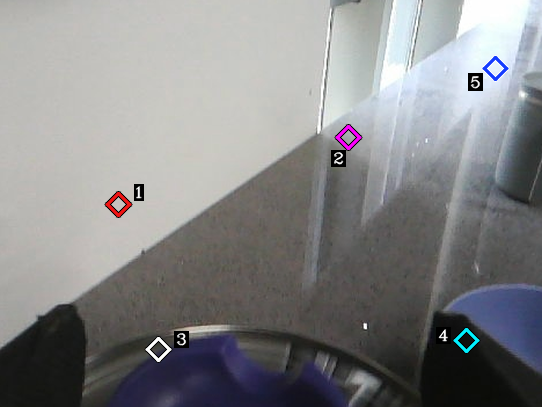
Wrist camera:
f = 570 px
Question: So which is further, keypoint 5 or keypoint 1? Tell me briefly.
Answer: Keypoint 5 is further.

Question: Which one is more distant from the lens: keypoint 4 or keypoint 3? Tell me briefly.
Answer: That's keypoint 3.

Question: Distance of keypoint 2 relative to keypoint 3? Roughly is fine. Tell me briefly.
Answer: Around 567mm.

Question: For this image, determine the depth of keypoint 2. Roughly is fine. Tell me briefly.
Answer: Looks like 759mm.

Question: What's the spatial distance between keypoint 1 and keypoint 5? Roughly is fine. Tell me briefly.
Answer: ~833mm

